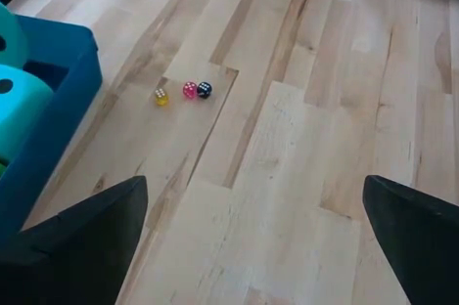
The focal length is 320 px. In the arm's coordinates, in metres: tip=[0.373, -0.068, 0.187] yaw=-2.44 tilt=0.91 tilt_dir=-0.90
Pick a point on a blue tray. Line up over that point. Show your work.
Blue tray: at (7, 208)
Where the gripper would land: (230, 273)
Offset right in the picture ≈ -0.194 m
Offset up in the picture ≈ 0.045 m
Picture right, in the arm's axes = (cos(yaw), sin(yaw)) = (cos(-2.44), sin(-2.44)) = (-0.764, -0.645)
Picture up, in the arm's axes = (-sin(yaw), cos(yaw)) = (0.645, -0.764)
Move = offset right · picture right + offset up · picture up = -0.194 · (-0.764, -0.645) + 0.045 · (0.645, -0.764) = (0.177, 0.091) m
Goal = tip + move = (0.373, -0.068) + (0.177, 0.091) = (0.550, 0.023) m
Length of the move = √(0.177² + 0.091²) = 0.199 m
Lined up to begin with (within 0.02 m)? 0.199 ≥ 0.02, so no
